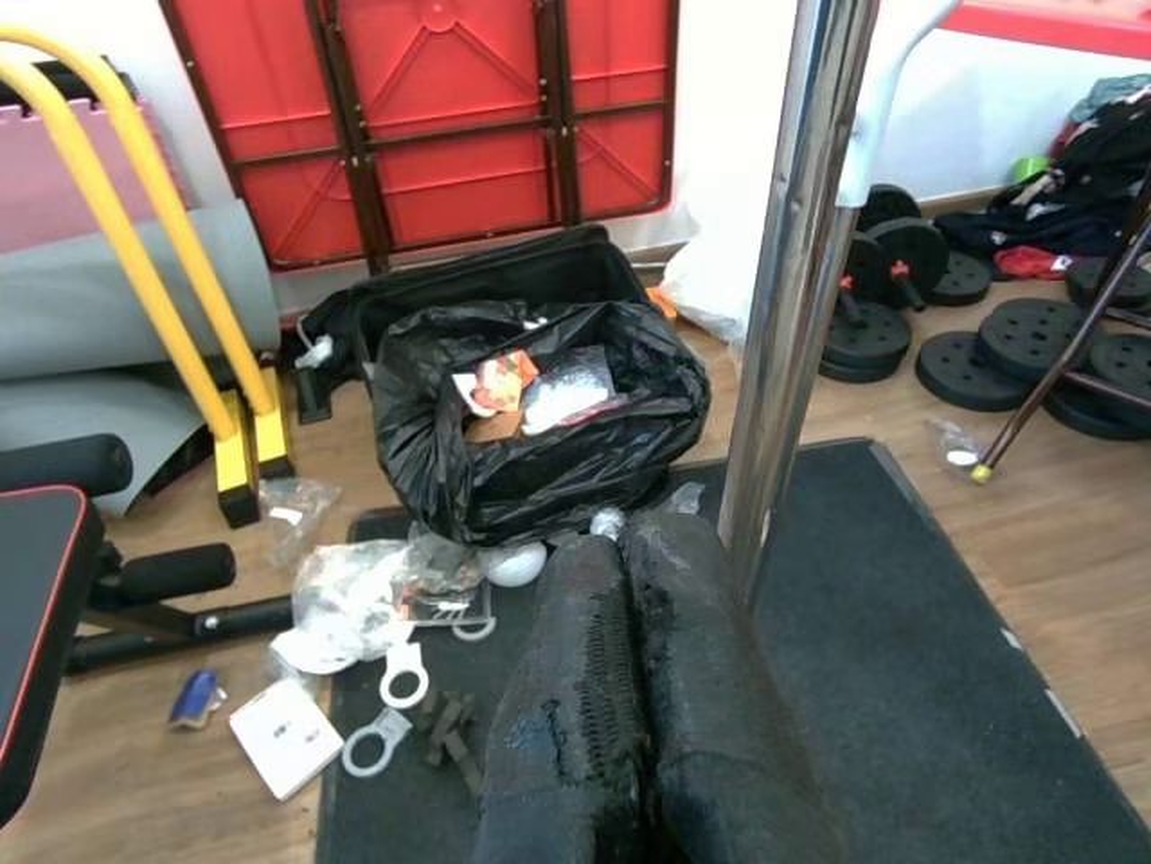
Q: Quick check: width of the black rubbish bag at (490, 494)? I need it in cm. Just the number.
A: 49.1
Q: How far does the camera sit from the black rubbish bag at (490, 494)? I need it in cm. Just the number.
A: 106.1
